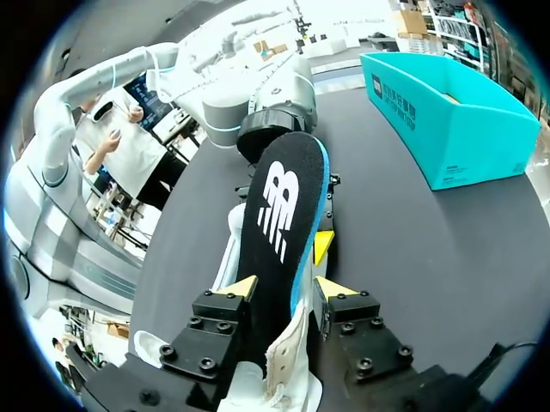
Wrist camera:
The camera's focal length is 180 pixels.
Check which of the insole near (x=279, y=215) and pixel (x=378, y=290) is farther from the camera. Use a full sentence.
Between pixel (x=378, y=290) and the insole near (x=279, y=215), the one that lies farther from the camera is pixel (x=378, y=290).
Check which of pixel (x=255, y=238) and pixel (x=374, y=83) is farther from the camera. Use a full sentence.
Between pixel (x=374, y=83) and pixel (x=255, y=238), the one that lies farther from the camera is pixel (x=374, y=83).
Check which of pixel (x=295, y=122) and pixel (x=175, y=257) is farther from the camera. Use a full sentence.
Between pixel (x=175, y=257) and pixel (x=295, y=122), the one that lies farther from the camera is pixel (x=175, y=257).
Check which of pixel (x=256, y=130) and pixel (x=371, y=253) is farther from the camera. Use a full sentence.
Between pixel (x=371, y=253) and pixel (x=256, y=130), the one that lies farther from the camera is pixel (x=371, y=253).
